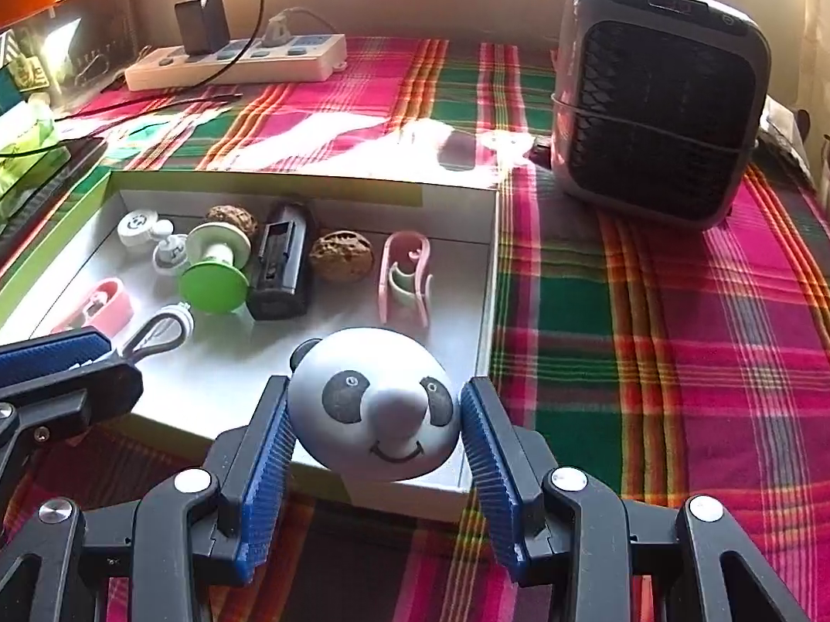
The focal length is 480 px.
To grasp the grey panda-faced ball, what opening width is needed?
1: 41 millimetres 2: 27 millimetres
1
